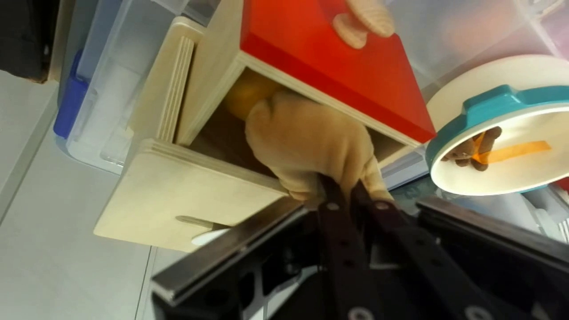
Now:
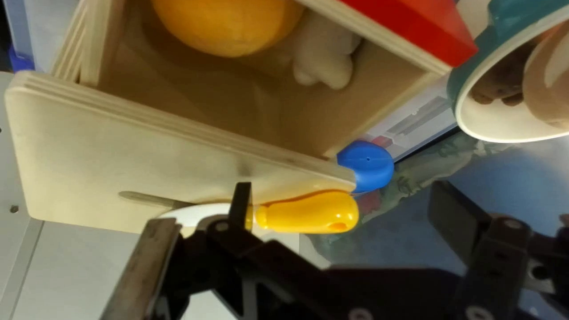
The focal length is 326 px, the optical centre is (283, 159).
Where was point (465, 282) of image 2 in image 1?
on the gripper
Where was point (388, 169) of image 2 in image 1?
hidden
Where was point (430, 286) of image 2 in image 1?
on the gripper
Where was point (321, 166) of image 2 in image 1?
hidden
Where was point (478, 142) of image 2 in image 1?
[437, 190]
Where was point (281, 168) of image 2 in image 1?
hidden
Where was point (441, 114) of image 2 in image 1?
[413, 165]
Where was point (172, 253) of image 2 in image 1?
on the gripper
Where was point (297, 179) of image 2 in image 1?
hidden
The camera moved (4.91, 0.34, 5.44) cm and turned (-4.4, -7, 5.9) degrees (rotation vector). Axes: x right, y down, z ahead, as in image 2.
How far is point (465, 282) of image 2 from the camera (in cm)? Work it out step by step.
Same point in image 1: it moves with the camera, so can't triangulate
Depth by eye: about 7.8 cm
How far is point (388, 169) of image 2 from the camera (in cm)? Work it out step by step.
Same point in image 1: hidden, so can't triangulate
Depth by eye: about 33.2 cm
